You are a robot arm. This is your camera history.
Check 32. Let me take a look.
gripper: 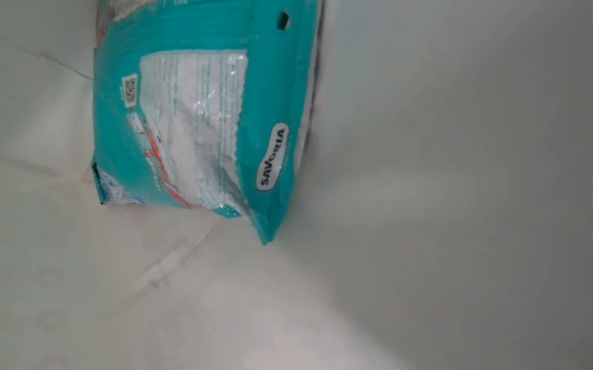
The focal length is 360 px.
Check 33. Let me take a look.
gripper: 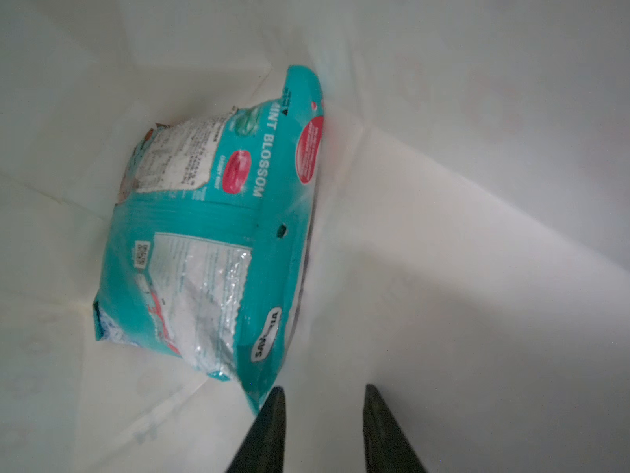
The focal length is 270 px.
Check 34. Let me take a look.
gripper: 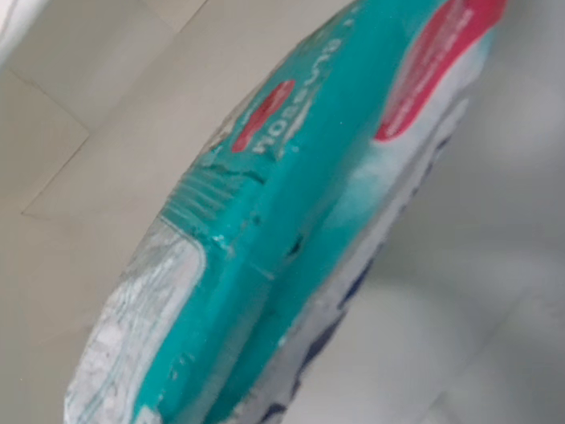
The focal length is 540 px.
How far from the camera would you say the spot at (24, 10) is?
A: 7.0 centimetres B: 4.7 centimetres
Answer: A: 7.0 centimetres
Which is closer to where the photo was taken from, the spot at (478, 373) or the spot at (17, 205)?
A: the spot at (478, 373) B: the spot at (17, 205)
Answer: A: the spot at (478, 373)
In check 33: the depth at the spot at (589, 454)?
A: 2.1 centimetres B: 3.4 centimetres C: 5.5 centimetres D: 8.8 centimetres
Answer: D: 8.8 centimetres
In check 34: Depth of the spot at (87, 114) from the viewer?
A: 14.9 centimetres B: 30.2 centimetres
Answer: B: 30.2 centimetres
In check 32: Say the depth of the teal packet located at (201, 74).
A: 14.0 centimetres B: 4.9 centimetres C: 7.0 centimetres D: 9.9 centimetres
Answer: A: 14.0 centimetres
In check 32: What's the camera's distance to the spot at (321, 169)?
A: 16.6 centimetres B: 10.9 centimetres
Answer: A: 16.6 centimetres
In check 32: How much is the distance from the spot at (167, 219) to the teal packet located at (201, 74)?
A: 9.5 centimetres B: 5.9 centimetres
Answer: A: 9.5 centimetres
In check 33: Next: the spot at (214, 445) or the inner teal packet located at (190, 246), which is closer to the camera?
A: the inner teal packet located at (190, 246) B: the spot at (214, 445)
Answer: A: the inner teal packet located at (190, 246)
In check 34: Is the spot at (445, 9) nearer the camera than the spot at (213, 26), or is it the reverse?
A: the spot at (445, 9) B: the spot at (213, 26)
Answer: A: the spot at (445, 9)
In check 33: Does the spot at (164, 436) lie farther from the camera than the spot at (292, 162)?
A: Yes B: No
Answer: A: Yes
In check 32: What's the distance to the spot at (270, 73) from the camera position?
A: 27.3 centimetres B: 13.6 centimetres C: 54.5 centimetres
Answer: B: 13.6 centimetres
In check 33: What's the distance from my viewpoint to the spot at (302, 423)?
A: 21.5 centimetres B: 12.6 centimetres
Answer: B: 12.6 centimetres
